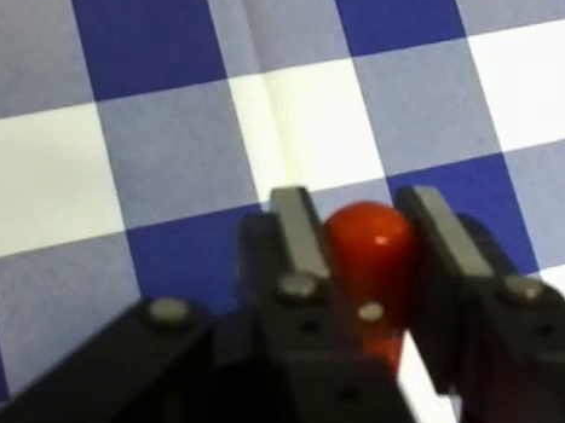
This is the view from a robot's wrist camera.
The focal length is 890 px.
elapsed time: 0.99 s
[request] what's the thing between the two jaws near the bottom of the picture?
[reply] a shiny red object with a rounded end
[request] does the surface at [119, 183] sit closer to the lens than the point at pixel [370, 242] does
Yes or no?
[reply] no
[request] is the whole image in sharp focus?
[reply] no, the gripper up close is blurry while the checkered surface is clearer.
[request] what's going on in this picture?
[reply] a dark gripper is holding a shiny red object with a rounded end over a blue and white checkered cloth.
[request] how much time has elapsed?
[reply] 0.99 s
